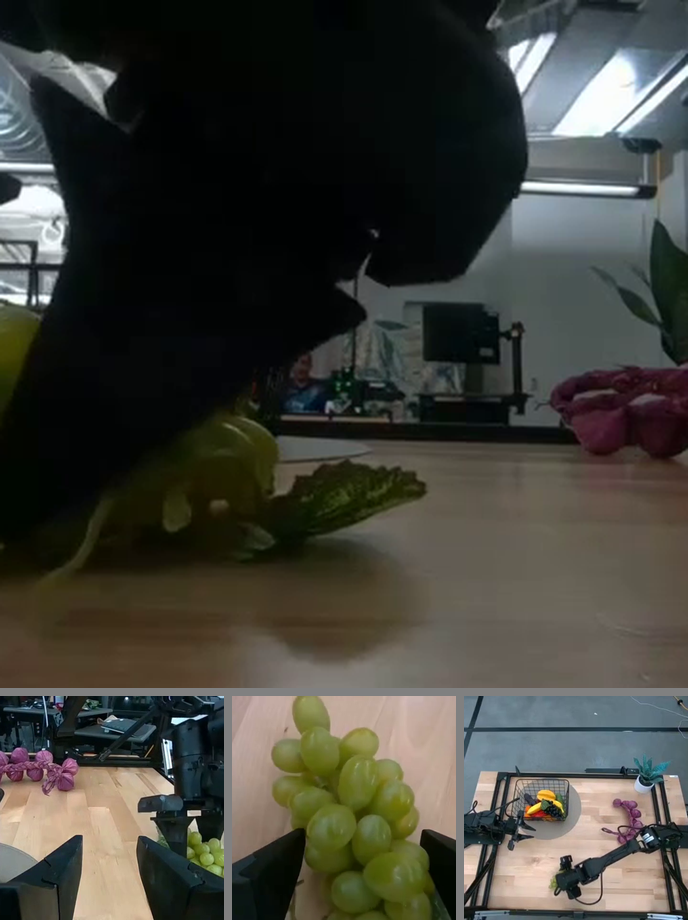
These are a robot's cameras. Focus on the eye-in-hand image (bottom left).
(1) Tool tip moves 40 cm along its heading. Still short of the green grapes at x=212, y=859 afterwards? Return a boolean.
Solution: False
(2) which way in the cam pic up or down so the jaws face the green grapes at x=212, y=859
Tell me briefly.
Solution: Camera frame says down.
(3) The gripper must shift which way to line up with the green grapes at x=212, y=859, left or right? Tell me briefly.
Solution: Right, as far as I can tell.
